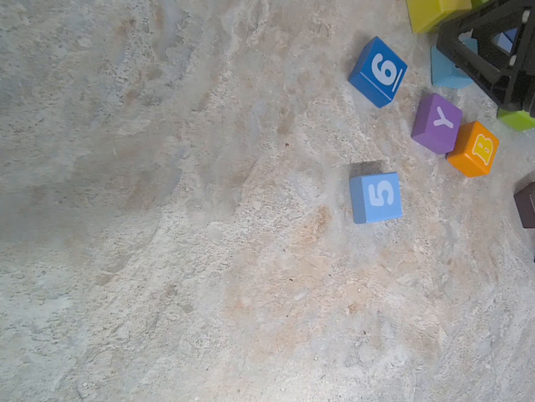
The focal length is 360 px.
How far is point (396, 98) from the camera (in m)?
0.261
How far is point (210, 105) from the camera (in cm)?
20.8
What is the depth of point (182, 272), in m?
0.202
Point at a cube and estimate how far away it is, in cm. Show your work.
Location: (377, 72)
Endpoints: (359, 55), (397, 89)
Size in the image = sqrt((397 - 359)^2 + (89 - 55)^2) = 51 px
Physical size ≈ 3.3 cm
Distance = focal length * physical size / size in the image = 360 * 3.3 / 51 = 23.3 cm
